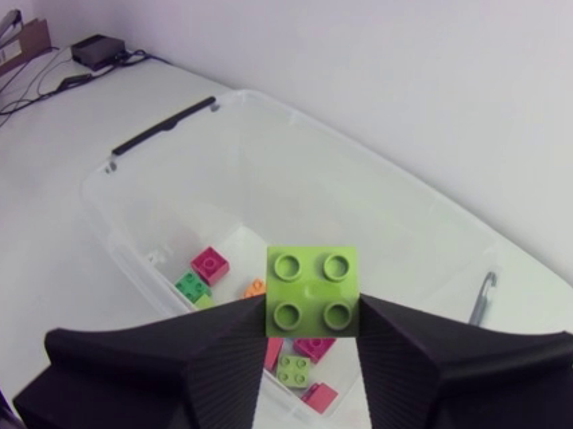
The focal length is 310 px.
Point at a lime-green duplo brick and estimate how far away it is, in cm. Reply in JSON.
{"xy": [311, 271], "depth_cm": 10.0}
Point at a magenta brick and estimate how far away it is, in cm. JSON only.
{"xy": [311, 347], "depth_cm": 28.3}
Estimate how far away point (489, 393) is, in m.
0.04
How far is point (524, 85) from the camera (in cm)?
31.3
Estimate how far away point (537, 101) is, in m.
0.31
